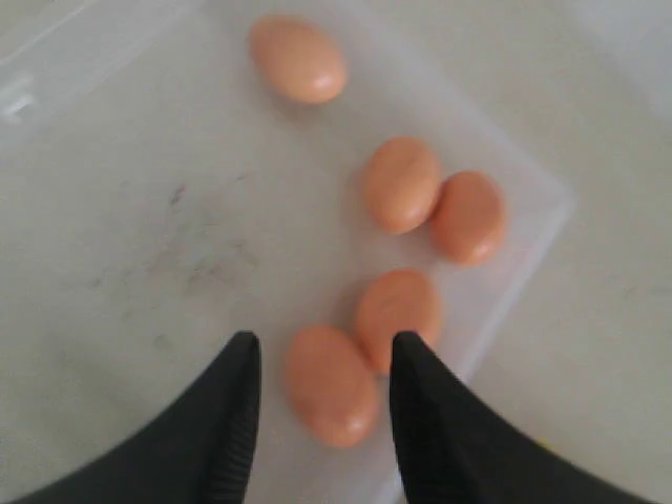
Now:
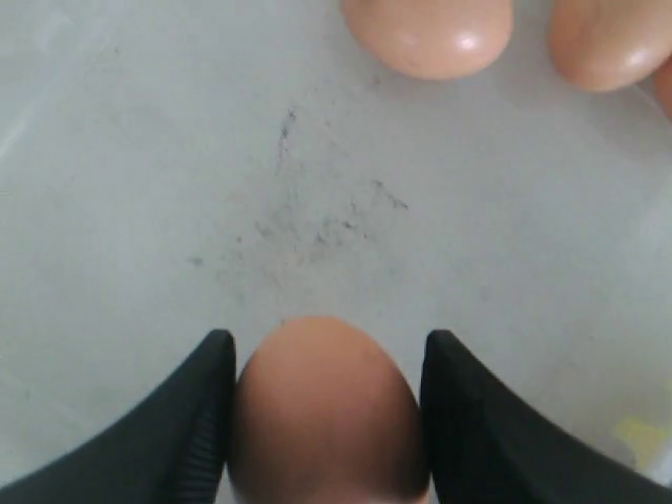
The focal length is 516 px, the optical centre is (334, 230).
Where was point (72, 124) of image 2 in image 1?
[108, 218]
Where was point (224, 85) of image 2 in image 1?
[224, 203]
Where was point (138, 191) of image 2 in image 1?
[149, 271]
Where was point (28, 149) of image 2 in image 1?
[71, 232]
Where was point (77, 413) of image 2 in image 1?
[68, 447]
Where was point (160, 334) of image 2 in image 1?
[147, 384]
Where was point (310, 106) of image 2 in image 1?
[282, 223]
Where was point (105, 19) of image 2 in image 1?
[146, 150]
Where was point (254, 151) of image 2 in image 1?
[239, 250]
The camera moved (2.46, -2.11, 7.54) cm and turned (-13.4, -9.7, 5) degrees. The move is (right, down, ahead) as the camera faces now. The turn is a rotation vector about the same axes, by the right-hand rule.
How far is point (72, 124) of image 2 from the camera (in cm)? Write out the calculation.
In image 1: (108, 218)
Lens distortion: small
With the camera's turn undone = (108, 218) rotated by (13.4, 9.7, -5) degrees = (196, 114)
Disparity in x = 196 − 72 = 124 px
Pixels from centre = 196 − 334 = -138 px
Depth = (focal length × move right − pixels from centre × move ahead) / disparity = (516 × 2.46 − (-138) × 7.54) / 124 = (1269.36 − (-1040.52)) / 124 = 2309.88 / 124 = 18.6 cm
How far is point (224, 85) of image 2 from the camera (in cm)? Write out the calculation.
In image 1: (224, 203)
Lens distortion: small
With the camera's turn undone = (224, 203) rotated by (13.4, 9.7, -5) degrees = (303, 86)
Disparity in x = 303 − 224 = 79 px
Pixels from centre = 303 − 334 = -31 px
Depth = (focal length × move right − pixels from centre × move ahead) / disparity = (516 × 2.46 − (-31) × 7.54) / 79 = (1269.36 − (-233.74)) / 79 = 1503.1 / 79 = 19.0 cm
